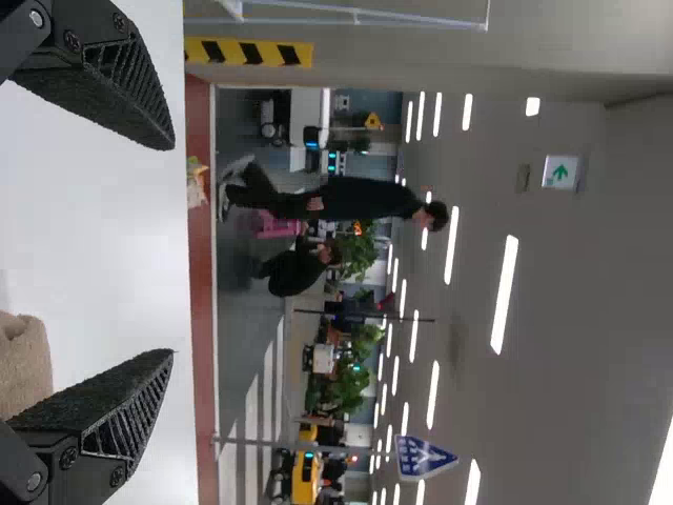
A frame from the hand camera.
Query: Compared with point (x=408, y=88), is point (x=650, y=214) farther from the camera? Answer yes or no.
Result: no
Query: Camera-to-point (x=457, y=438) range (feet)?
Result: 18.9 ft
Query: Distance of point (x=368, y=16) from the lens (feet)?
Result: 6.3 ft
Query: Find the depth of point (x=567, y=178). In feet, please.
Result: 9.8 ft
